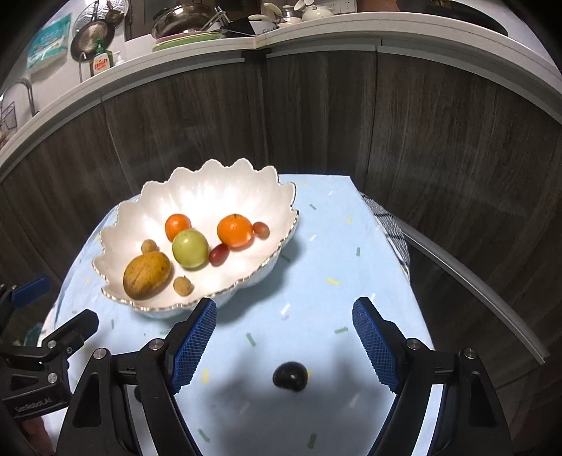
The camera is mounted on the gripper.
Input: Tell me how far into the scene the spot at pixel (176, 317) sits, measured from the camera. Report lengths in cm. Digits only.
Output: 22
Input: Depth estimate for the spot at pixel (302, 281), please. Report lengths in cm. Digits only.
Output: 24
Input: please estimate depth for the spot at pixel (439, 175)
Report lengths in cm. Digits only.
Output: 26
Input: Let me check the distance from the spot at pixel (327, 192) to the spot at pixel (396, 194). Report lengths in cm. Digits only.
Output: 13
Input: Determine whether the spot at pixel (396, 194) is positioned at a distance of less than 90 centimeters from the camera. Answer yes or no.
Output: yes
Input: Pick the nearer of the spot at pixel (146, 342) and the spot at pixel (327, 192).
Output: spot at pixel (146, 342)
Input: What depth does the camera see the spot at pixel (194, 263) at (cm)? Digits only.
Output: 24
